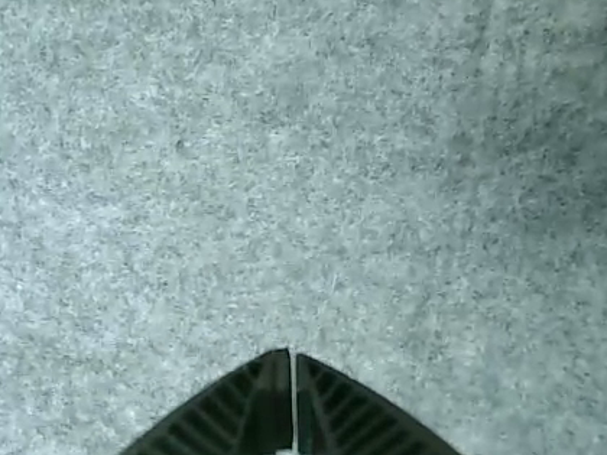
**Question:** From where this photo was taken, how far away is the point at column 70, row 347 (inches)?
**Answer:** 9.7 in

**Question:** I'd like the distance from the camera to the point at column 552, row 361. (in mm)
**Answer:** 204 mm

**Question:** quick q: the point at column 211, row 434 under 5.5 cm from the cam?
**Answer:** no

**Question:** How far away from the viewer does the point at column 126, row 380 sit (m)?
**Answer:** 0.244 m

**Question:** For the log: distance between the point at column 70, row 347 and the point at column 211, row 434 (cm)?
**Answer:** 16.1 cm

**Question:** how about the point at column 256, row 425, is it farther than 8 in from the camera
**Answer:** no

